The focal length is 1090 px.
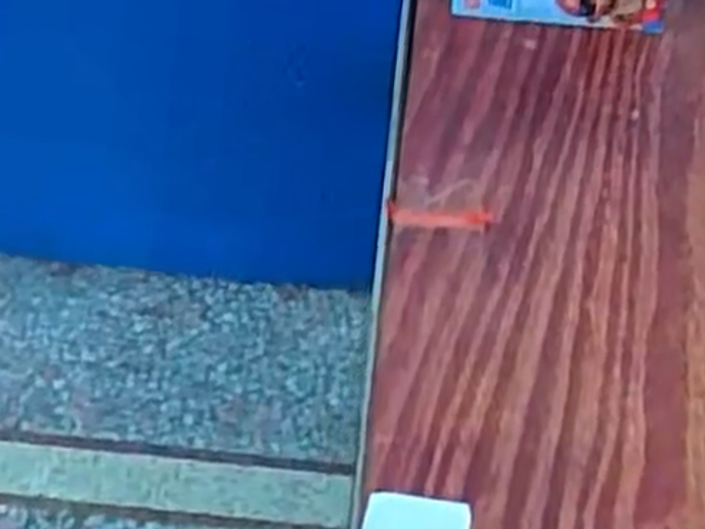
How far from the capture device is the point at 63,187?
1.139m

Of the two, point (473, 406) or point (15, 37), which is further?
point (15, 37)

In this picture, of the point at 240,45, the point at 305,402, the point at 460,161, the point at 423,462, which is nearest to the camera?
the point at 423,462

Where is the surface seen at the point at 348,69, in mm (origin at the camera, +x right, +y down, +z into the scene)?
(-3, -182, 1006)

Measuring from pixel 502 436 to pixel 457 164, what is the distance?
121 mm

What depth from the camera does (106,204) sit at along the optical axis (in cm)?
114.9

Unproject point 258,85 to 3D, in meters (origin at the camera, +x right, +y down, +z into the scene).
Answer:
(-0.089, -0.170, 1.027)

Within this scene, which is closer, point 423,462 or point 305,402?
point 423,462

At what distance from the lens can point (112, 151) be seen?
3.620ft

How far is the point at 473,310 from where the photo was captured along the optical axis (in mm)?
385

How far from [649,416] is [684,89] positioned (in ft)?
0.508

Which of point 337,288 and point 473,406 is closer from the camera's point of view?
point 473,406

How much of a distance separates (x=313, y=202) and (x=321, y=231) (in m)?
0.039

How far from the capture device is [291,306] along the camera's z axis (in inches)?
45.81

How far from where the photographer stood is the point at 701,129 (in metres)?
0.429

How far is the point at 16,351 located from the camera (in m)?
1.152

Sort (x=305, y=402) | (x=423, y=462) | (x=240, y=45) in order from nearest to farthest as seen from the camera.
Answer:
(x=423, y=462) → (x=240, y=45) → (x=305, y=402)

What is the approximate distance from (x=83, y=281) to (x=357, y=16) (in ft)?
1.482

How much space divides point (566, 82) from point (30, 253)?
0.887 meters

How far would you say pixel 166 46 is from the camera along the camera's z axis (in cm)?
100.0

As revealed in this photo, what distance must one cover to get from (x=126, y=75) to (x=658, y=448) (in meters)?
0.784

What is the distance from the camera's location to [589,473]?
34.7cm

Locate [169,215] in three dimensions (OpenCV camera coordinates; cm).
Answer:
(-19.3, -5.2, 115.5)
